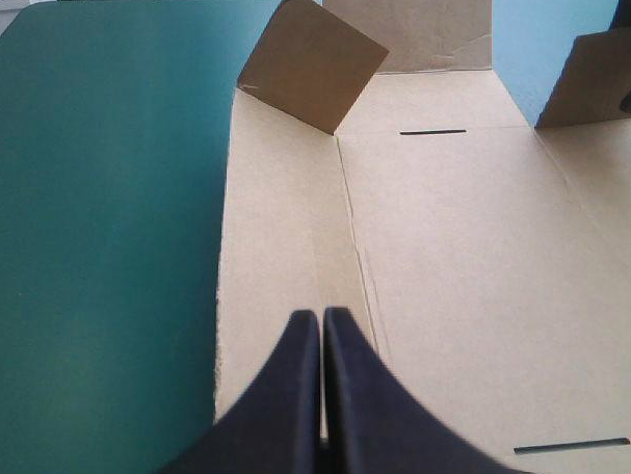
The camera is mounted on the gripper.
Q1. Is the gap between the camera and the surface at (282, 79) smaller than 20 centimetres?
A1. no

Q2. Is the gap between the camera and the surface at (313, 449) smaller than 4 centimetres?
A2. no

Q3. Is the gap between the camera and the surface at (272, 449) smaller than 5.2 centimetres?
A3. no

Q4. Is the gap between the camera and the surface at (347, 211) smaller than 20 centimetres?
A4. no

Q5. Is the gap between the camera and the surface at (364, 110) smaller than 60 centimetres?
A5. yes

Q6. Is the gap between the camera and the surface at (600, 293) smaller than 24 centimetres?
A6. no

